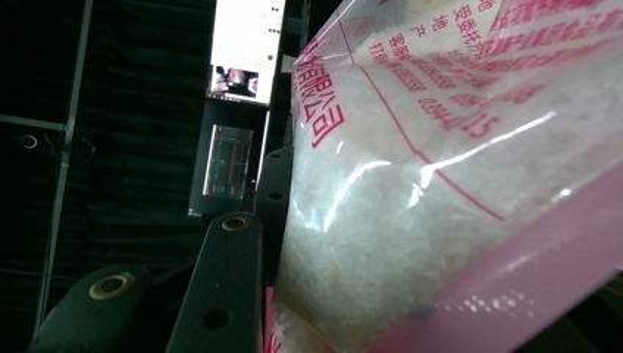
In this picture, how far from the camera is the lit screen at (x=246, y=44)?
155.1 cm

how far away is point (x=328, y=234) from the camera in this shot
7.6 cm

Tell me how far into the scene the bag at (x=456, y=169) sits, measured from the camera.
6.4 cm

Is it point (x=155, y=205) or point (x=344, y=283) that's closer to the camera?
point (x=344, y=283)

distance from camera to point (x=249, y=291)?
6.2 cm

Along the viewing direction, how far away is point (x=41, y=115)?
176.9 cm

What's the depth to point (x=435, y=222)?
6.4 cm

